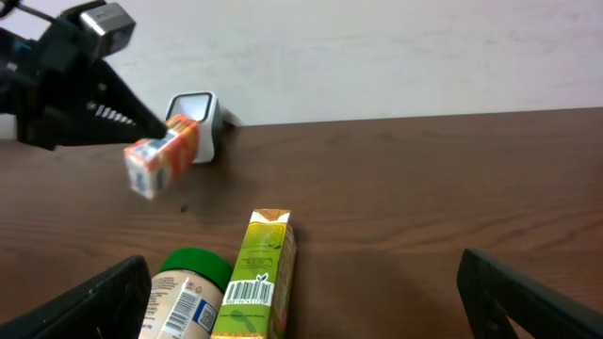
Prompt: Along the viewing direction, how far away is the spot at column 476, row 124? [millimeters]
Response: 545 mm.

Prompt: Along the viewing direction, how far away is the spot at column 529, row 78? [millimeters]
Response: 545 mm.

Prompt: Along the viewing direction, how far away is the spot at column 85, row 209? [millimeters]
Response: 421 mm.

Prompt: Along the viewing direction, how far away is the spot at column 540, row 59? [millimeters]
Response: 528 mm.

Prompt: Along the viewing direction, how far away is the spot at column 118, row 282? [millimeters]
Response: 78 mm.

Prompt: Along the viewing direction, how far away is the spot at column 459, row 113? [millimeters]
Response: 588 mm.

